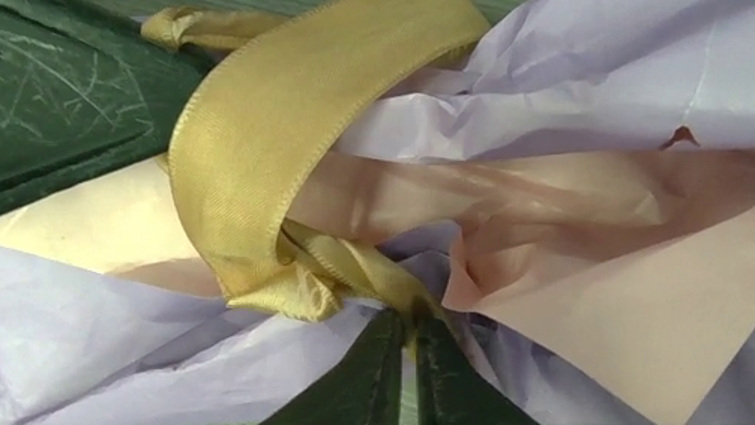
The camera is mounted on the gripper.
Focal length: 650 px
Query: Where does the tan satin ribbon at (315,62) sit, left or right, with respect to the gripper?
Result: left
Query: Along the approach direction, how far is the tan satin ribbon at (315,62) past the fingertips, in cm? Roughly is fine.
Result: 2
